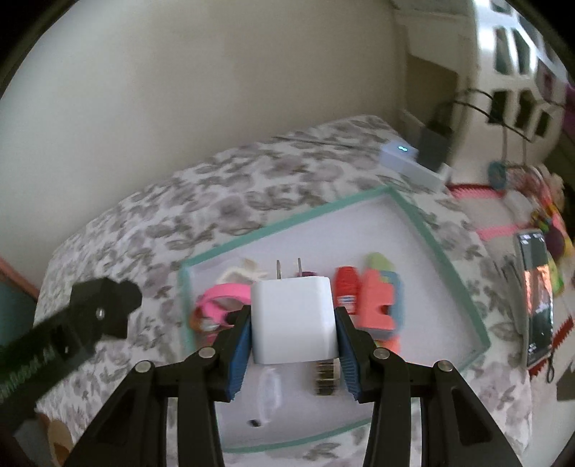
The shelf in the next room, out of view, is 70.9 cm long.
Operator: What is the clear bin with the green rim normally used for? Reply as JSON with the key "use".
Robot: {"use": "storing and holding items"}
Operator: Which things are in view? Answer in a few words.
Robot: Gripper, white container, clear bin, colorful items, patterned cloth
Operator: Is the breadth of the object at (293,319) smaller than 2 centimeters?
Robot: no
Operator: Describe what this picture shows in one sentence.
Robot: A black gripper reaches toward a white container in front of a clear, green-rimmed bin of colorful items, on a surface with a gray and white floral pattern.
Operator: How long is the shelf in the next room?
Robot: The shelf is 70.9 cm long.
